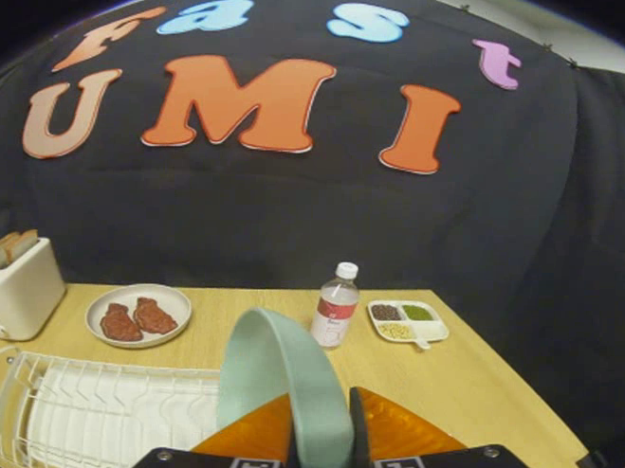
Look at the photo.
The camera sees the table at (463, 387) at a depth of 42.9 cm.
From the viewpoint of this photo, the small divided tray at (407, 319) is 59.1 cm away.
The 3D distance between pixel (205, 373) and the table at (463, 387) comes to 42.7 cm.
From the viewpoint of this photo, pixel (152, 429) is 26.8 cm away.
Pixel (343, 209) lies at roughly 65.8 cm from the camera.
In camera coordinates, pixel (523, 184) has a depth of 68.1 cm.
